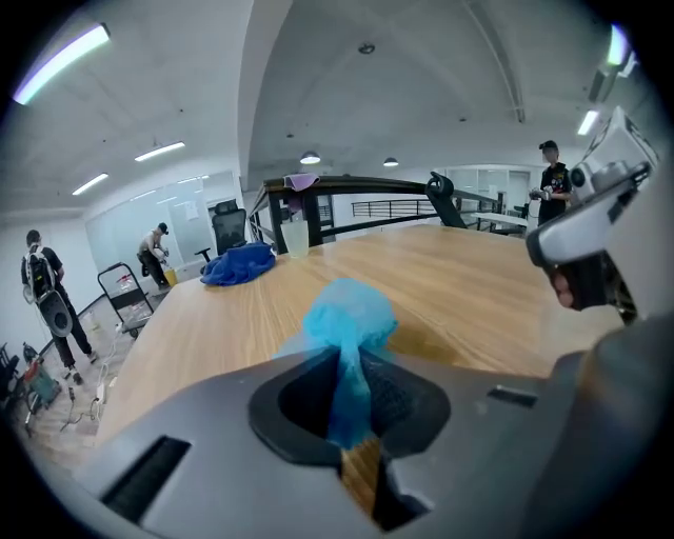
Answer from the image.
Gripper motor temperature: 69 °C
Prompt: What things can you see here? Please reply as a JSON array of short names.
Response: ["wooden table", "light blue plastic bag", "dark blue cloth", "pale cup", "black office chair", "hand cart", "people", "ceiling lights", "grippers"]

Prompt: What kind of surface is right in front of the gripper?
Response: A light wooden tabletop

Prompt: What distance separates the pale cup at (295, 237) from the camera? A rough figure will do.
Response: ~43 cm

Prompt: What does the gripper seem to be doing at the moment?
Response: It seems to be gripping or picking up a light blue plastic bag over the table.

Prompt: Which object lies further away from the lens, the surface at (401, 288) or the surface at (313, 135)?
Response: The surface at (313, 135)

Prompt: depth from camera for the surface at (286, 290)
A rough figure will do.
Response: ~27 cm

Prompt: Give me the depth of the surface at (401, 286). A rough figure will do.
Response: ~25 cm

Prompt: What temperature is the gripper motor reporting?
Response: 69 °C

